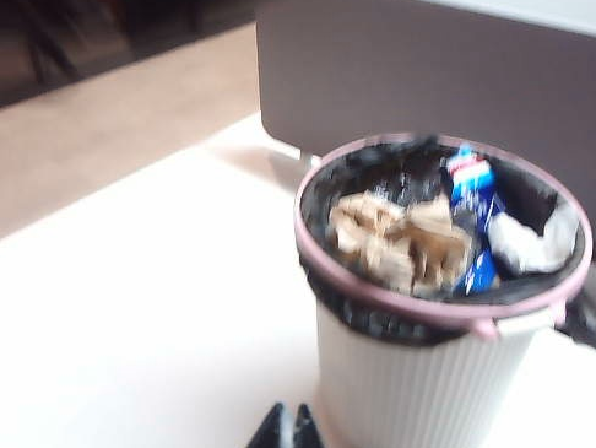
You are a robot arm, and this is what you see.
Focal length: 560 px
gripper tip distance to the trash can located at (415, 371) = 0.359 meters
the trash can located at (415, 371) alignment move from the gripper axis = 0.063 meters right; 0.261 meters down
